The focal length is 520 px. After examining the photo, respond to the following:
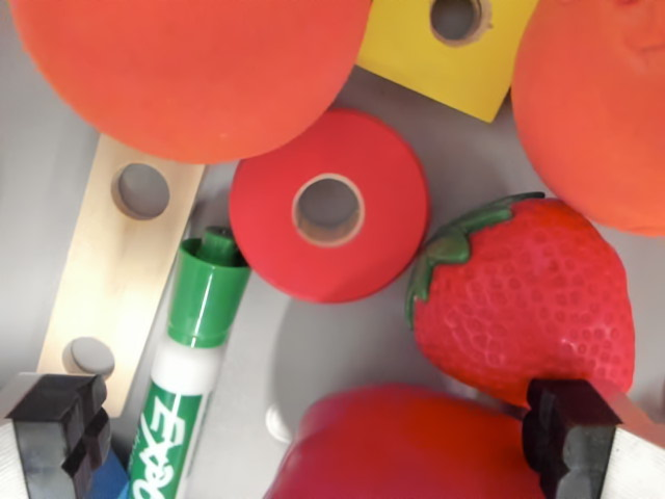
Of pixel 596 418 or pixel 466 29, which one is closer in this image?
pixel 596 418

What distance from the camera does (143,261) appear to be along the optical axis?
0.435 feet

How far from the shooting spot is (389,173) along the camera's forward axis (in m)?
0.12

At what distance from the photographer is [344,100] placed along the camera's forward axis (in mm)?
125

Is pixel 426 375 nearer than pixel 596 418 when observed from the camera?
No

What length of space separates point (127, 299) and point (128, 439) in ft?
0.15

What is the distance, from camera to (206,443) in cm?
15.2

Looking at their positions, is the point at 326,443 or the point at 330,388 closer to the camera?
the point at 326,443

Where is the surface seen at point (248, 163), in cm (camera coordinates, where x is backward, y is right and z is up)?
(-11.5, -2.0, 1.9)

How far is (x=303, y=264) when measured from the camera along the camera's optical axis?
12.2 centimetres

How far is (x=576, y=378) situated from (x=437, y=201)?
5.2 centimetres

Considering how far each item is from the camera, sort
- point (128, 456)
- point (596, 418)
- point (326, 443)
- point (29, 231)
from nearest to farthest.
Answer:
point (596, 418), point (326, 443), point (29, 231), point (128, 456)

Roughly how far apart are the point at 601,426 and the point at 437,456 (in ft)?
0.10

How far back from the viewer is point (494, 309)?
0.11m

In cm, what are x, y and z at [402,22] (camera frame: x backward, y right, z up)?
(-11.3, 1.3, 4.9)

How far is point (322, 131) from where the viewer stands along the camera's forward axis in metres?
0.11

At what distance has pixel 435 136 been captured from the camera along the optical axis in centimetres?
12.7

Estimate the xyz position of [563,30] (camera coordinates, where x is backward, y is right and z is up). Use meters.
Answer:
(-0.089, 0.038, 0.037)

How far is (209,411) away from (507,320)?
8.9 centimetres

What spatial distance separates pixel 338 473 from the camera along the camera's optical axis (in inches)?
3.91

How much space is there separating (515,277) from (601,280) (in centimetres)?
1.6

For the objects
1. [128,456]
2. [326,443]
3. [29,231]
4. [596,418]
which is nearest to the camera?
[596,418]
